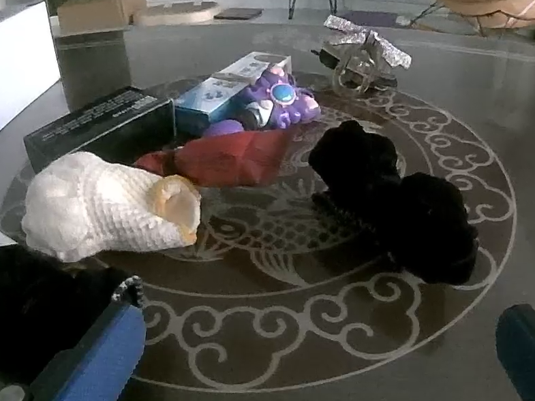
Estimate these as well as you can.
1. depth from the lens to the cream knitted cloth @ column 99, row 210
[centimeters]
18.2 centimeters
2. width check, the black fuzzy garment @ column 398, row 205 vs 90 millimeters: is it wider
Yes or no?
No
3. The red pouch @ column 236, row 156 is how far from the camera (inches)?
9.3 inches
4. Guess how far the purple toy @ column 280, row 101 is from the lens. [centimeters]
28.7 centimeters
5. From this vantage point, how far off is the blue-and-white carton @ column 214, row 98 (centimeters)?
29.0 centimeters
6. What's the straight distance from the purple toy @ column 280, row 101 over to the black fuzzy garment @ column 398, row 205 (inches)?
5.5 inches
